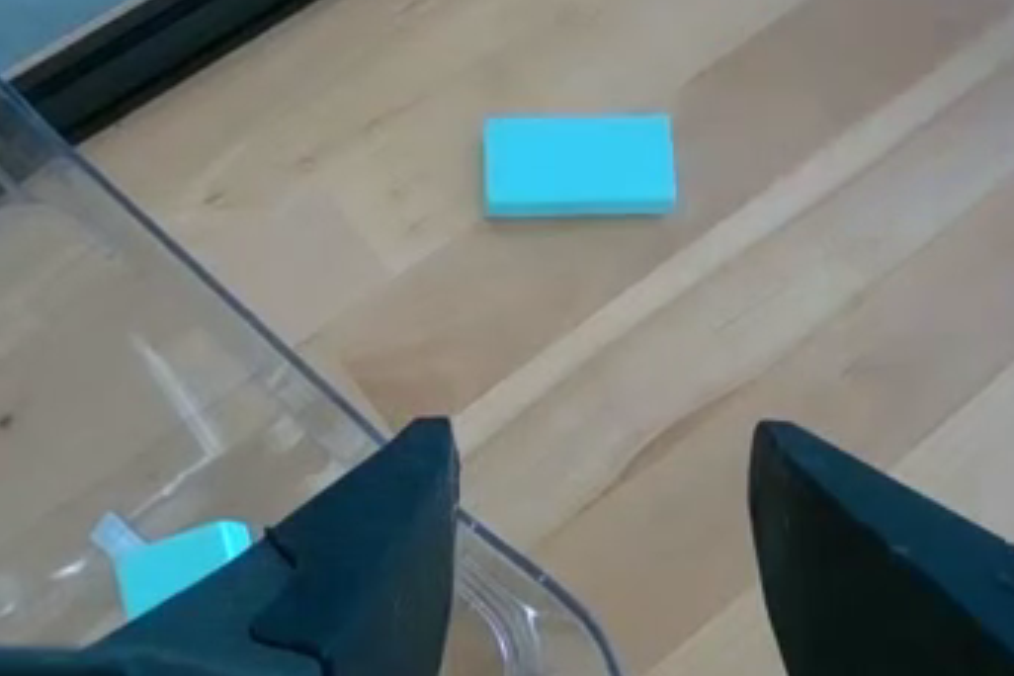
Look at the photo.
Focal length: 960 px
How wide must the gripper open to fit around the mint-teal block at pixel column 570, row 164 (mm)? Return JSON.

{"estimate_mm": 33}

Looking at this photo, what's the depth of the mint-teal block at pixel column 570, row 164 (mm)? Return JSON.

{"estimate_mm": 313}

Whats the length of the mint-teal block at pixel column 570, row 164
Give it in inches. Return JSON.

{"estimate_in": 2.5}

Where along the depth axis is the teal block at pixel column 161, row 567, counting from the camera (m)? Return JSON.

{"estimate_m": 0.259}

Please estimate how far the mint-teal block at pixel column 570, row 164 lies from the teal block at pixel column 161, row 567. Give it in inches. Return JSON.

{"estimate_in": 6.8}

